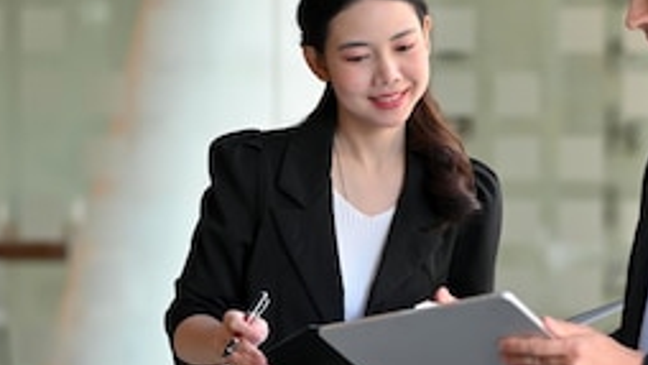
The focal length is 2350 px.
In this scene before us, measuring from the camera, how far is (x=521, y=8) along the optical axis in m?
5.90

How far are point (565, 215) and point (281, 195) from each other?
263cm

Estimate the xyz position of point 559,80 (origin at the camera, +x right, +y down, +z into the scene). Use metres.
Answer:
(0.59, -0.26, 5.90)

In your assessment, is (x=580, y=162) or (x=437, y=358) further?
(x=580, y=162)

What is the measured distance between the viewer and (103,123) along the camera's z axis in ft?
19.8

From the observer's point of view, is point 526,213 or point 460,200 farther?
point 526,213

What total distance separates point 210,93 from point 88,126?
1.08ft

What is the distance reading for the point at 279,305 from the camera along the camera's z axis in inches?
132

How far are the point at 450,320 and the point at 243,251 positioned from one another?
88cm

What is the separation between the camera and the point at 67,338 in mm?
6090

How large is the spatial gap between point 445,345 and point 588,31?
3312mm

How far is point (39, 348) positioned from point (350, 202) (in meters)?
2.84

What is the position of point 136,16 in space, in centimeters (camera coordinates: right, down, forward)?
(-48, -42, 602)

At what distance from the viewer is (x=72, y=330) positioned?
6086 mm

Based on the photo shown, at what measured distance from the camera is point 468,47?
5.91 metres

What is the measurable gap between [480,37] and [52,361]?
1.39 metres

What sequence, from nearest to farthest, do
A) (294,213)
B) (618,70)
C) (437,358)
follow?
(437,358) → (294,213) → (618,70)

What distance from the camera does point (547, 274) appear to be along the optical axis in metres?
5.92

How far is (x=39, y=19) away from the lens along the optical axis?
6.05 metres

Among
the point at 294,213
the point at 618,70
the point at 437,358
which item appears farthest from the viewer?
the point at 618,70

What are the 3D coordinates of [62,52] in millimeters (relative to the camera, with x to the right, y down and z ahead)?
(-671, -334, 6047)

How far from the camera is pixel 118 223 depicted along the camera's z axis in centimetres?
606
